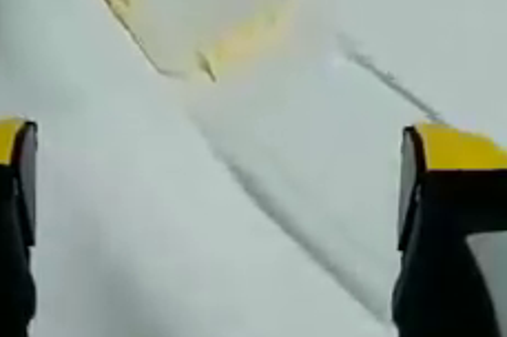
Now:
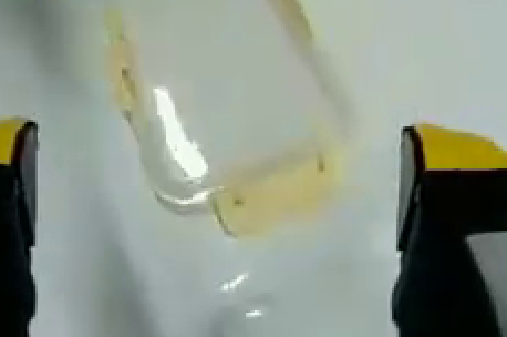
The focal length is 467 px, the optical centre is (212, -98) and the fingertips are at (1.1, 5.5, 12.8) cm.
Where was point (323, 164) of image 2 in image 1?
[272, 19]
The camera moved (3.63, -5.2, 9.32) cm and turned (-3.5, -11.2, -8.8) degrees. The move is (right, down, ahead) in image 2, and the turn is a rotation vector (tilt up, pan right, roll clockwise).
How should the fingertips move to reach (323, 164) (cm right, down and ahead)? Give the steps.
Match in image 1: (272, 19)
Lens distortion: too large to triangulate
Estimated depth ≈ 19.5 cm
Right of the camera ≈ 5.3 cm
Down from the camera ≈ 12.6 cm
From the fingertips = (right, down, depth) - fingertips = (5.3, 12.6, 19.5) - (1.1, 5.5, 12.8) = (4.2, 7.1, 6.7) cm
Between the fingers? no
